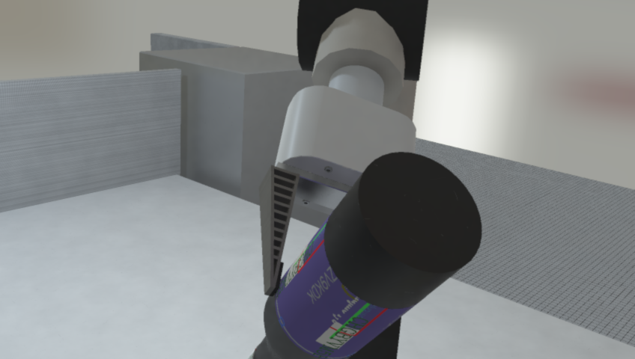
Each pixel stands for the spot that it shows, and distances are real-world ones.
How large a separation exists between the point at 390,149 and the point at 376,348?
456 mm

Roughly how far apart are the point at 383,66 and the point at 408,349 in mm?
680

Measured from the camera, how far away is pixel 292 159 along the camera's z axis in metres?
0.402

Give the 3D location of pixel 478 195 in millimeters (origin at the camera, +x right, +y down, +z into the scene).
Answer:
(1067, 106, 4361)

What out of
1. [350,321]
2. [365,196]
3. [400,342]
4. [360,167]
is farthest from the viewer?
[400,342]

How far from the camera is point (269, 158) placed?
1.798 metres

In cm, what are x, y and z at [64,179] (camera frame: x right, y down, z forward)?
(-60.6, 0.1, 157.7)

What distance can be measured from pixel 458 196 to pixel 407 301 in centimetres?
5.3

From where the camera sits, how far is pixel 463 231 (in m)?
0.288

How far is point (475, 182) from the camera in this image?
4658 mm

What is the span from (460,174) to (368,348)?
4125mm

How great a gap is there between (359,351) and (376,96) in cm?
45.3

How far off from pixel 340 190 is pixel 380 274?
0.136m

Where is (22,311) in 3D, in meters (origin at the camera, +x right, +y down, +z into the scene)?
(-0.480, 0.215, 1.073)

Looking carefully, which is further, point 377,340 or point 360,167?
point 377,340

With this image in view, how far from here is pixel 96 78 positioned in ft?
5.175

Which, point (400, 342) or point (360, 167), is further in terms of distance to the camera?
point (400, 342)

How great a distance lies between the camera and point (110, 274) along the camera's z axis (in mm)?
1223

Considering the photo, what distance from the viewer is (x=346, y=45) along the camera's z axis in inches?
18.12

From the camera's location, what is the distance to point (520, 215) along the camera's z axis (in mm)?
4025

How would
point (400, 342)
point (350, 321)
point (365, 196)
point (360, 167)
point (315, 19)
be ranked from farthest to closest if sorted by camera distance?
point (400, 342)
point (315, 19)
point (360, 167)
point (350, 321)
point (365, 196)

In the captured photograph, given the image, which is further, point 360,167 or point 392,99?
point 392,99

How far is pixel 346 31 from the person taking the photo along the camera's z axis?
471mm
